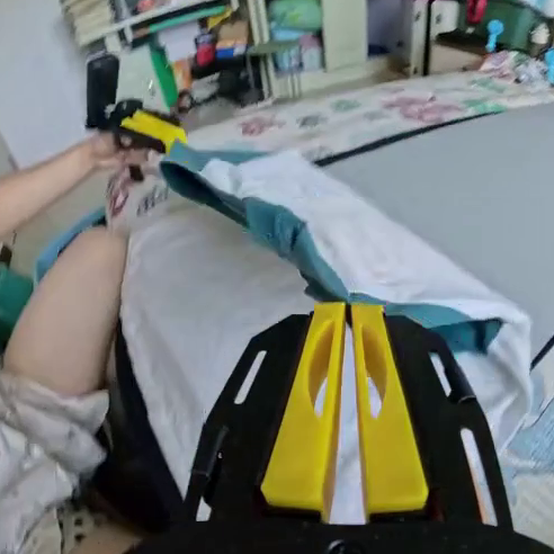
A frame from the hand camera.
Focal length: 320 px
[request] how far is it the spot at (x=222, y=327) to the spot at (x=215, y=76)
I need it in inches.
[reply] 141.8
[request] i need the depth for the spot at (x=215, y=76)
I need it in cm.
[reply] 320.0
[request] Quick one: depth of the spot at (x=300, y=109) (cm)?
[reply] 113.2
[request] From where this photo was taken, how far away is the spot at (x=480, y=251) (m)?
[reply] 0.474
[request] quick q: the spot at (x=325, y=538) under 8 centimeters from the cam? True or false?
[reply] true
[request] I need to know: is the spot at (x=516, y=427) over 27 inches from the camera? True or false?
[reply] false
